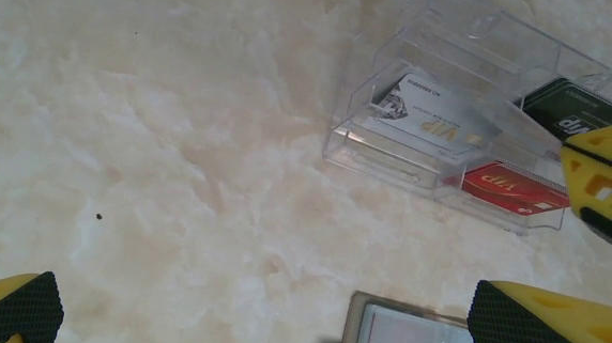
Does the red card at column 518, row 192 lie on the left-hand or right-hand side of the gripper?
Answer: right
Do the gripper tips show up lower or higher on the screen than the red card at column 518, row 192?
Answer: lower
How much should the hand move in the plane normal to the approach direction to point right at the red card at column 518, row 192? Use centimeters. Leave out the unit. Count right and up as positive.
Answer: (19.3, -10.0)
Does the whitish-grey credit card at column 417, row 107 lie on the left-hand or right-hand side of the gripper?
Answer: right
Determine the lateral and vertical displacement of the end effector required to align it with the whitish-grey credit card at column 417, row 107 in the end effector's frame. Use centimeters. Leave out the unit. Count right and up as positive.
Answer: (10.0, -2.7)
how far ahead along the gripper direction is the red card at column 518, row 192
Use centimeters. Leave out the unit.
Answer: 20.2
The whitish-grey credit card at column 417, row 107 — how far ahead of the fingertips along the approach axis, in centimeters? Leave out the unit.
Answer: 19.2
